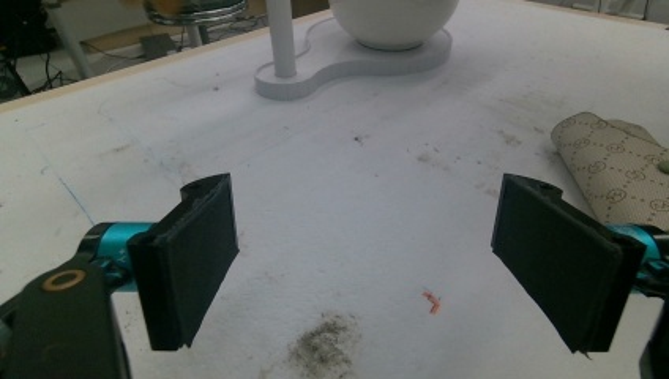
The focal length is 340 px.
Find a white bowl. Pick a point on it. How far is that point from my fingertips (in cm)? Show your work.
Where the fingertips would meet: at (363, 212), depth ≈ 11.4 cm
White bowl: at (388, 24), depth ≈ 32.3 cm
Ahead = object depth - fingertip depth = 32.3 - 11.4 = 20.9 cm
Right of the fingertips ≈ 4.2 cm
Down from the fingertips ≈ -16.4 cm
Total distance = √(ahead² + right² + down²) = √(20.9² + 4.2² + (-16.4)²) = 26.9 cm
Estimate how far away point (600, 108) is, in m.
0.299
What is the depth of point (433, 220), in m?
0.199
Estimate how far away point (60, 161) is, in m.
0.242
